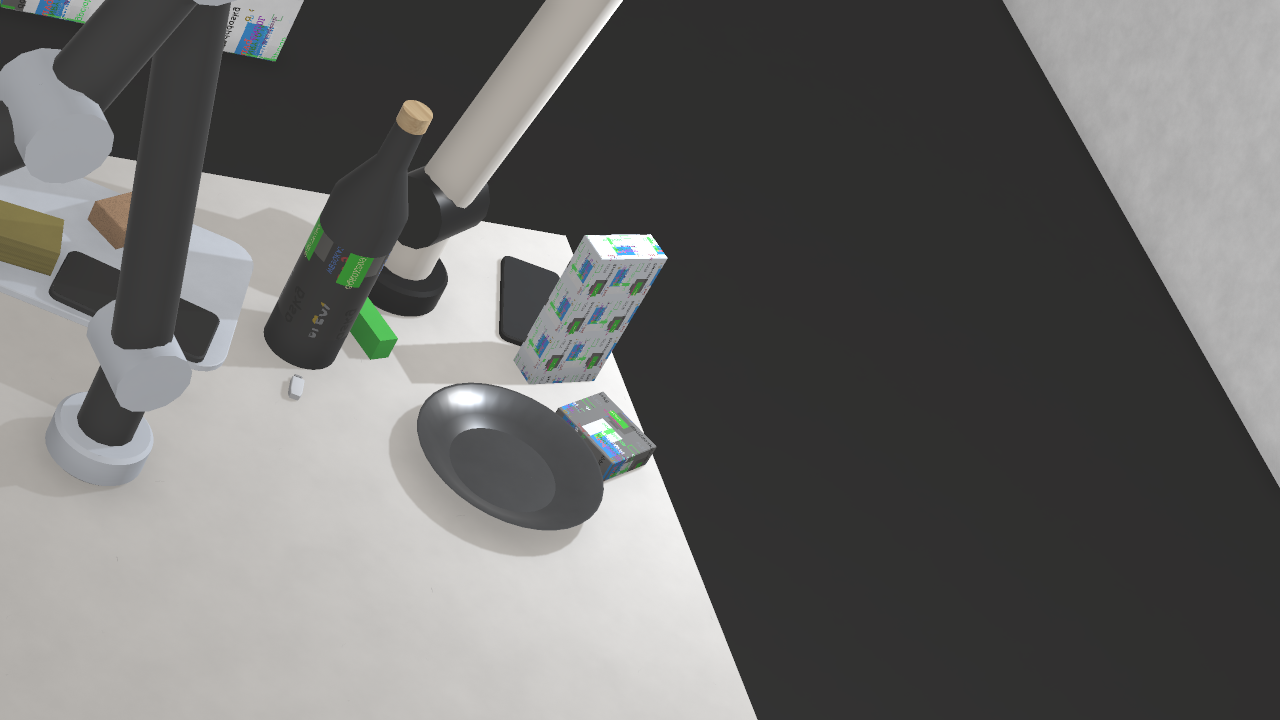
Q: How far into the scene is the plate at (510, 456), counting from the camera in m?
A: Around 2.74 m
Q: So how far away from us is the spot at (940, 98) in this picture in m?
A: Around 5.70 m
Q: how far away is the plug at (296, 387) from the camera in this shot
[m]
A: Around 2.66 m
Q: Which of these is closer to the viewer: the spot at (123, 148) or the bottle at (347, 250)?
A: The bottle at (347, 250)
